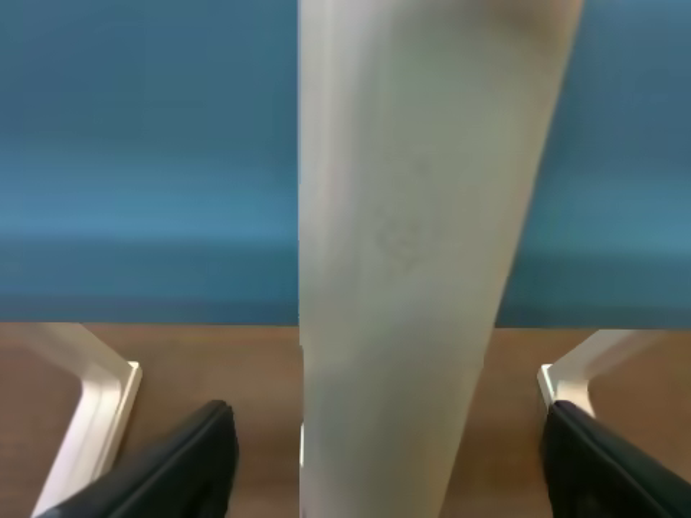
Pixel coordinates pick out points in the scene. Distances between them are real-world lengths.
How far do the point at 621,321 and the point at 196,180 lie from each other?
0.278 feet

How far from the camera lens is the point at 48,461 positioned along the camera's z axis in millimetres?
280

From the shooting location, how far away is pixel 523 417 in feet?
0.976

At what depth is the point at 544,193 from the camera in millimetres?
79

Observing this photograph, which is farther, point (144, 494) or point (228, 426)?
point (228, 426)

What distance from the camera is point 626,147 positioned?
0.253ft

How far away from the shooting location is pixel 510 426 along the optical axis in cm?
29.4

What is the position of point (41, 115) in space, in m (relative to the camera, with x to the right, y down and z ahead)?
(-0.048, -0.023, 0.079)

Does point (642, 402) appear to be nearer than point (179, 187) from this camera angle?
No

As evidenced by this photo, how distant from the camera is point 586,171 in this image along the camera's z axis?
7.8 cm

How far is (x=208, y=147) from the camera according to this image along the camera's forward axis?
3.13 inches

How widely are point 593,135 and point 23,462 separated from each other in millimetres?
329

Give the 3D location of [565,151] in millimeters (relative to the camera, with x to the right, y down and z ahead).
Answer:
(37, -18, 77)

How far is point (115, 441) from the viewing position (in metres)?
0.281

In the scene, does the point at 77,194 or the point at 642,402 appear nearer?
the point at 77,194

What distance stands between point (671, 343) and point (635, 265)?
1.070ft

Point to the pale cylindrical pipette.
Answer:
(421, 216)

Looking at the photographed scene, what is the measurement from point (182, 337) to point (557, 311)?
0.297 m
